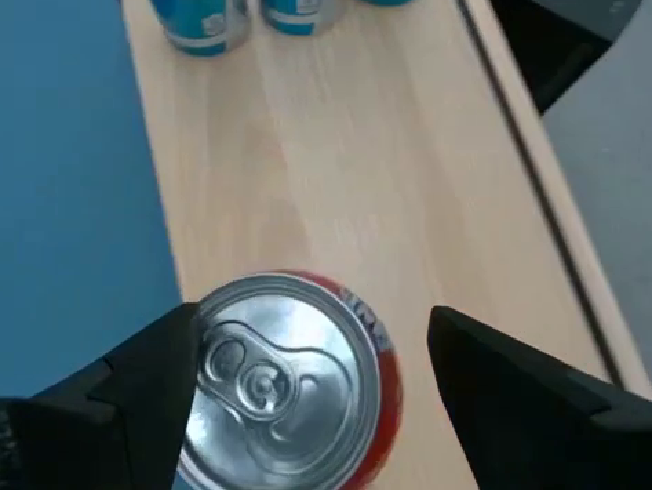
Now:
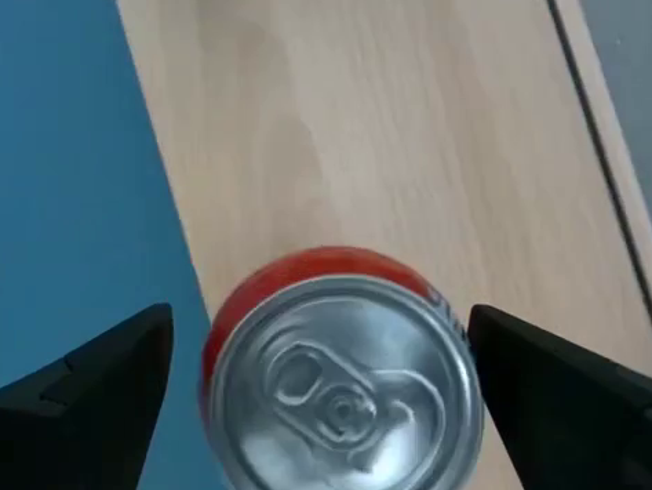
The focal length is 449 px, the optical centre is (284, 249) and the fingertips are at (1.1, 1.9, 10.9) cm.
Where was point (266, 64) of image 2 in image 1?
[264, 156]
